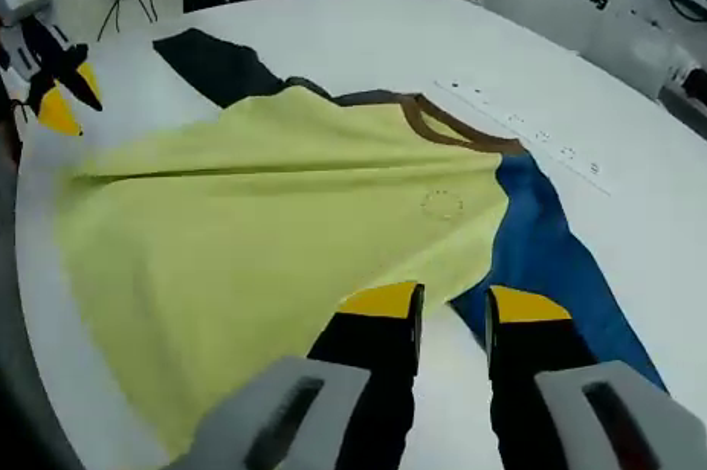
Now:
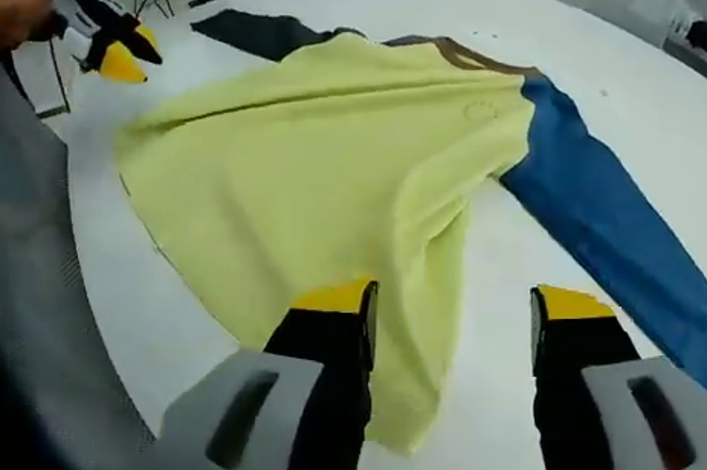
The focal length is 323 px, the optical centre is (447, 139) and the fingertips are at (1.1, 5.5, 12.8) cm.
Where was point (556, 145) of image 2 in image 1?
[528, 250]
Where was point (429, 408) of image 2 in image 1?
out of view
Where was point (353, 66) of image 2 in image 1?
[302, 132]
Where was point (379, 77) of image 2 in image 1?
[330, 149]
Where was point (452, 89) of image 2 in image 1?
[414, 171]
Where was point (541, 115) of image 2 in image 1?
[515, 210]
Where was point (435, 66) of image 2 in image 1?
[398, 137]
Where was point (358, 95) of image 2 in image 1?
[303, 172]
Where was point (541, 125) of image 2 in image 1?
[513, 225]
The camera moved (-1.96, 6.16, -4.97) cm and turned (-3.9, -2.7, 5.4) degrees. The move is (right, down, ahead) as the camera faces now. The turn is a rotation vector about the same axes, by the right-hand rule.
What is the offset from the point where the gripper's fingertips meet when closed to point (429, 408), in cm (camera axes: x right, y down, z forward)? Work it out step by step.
Match in image 1: out of view, so can't triangulate
Depth ≈ 11.6 cm
Right of the camera ≈ -0.9 cm
Down from the camera ≈ 13.0 cm
Offset = (right, down, depth) - fingertips = (-0.9, 13.0, 11.6) - (1.1, 5.5, 12.8) = (-2.0, 7.5, -1.2) cm
If I closed now, would that point be between the fingertips? no
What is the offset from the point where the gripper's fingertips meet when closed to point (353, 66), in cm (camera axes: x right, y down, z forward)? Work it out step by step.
Match in image 1: (302, 132)
Lens distortion: too large to triangulate
Depth ≈ 32.7 cm
Right of the camera ≈ -10.0 cm
Down from the camera ≈ -7.9 cm
Offset = (right, down, depth) - fingertips = (-10.0, -7.9, 32.7) - (1.1, 5.5, 12.8) = (-11.1, -13.4, 19.9) cm
If I closed now, would that point be between the fingertips? no
